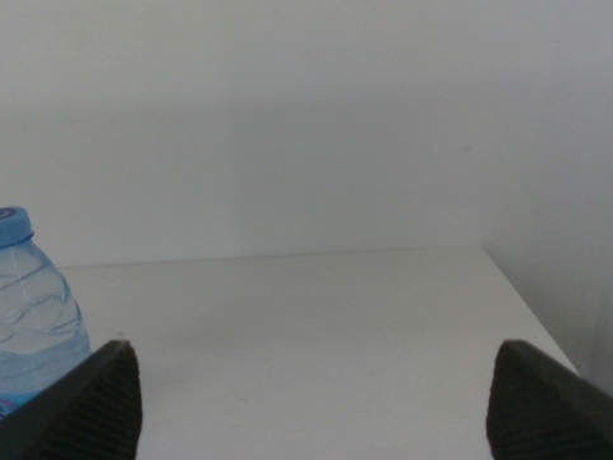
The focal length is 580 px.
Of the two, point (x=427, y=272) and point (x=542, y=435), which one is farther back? Point (x=427, y=272).
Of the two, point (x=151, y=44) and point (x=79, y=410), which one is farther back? Point (x=151, y=44).
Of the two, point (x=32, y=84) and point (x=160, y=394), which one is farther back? Point (x=32, y=84).
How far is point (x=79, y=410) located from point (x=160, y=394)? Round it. Approx. 36 centimetres.
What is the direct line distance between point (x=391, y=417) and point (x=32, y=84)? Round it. Approx. 47 centimetres.
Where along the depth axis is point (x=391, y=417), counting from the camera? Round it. Approx. 40 centimetres.
